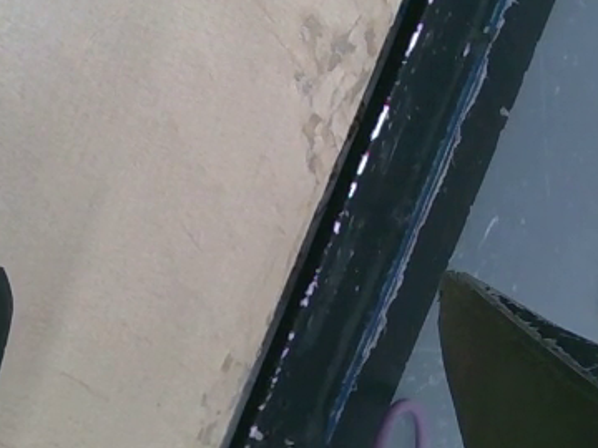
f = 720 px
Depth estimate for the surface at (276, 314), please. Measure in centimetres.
35.6 centimetres
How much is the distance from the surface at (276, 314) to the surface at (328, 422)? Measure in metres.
0.086 metres
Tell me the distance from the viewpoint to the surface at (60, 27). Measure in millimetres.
229 millimetres
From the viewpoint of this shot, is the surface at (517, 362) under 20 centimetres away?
Yes
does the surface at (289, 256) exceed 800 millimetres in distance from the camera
No
